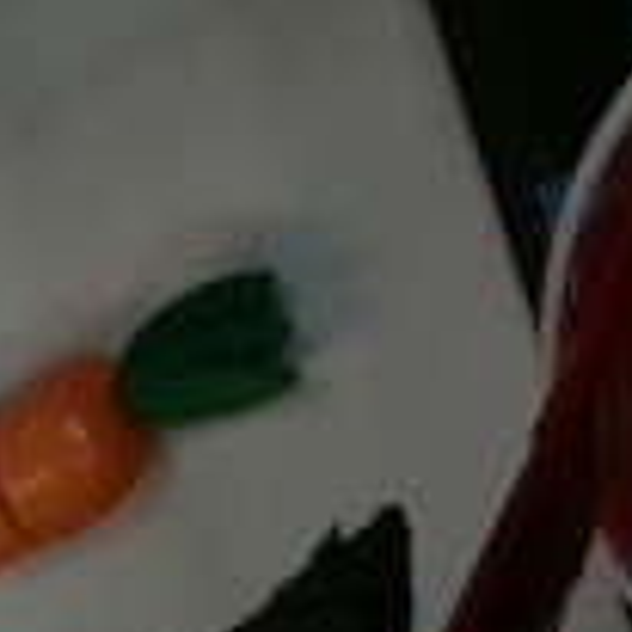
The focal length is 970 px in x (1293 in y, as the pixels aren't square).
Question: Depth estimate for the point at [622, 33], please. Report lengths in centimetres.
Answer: Roughly 25.1 centimetres from the viewpoint.

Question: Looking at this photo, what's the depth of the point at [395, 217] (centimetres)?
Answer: It's about 28.0 centimetres away.

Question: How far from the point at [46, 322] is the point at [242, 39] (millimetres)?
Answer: Roughly 96 millimetres in a straight line.

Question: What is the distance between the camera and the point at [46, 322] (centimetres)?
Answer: That's 32.1 centimetres.

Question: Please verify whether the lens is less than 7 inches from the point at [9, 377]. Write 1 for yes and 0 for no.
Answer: 0

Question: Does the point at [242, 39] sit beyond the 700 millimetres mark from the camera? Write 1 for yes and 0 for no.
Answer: 0

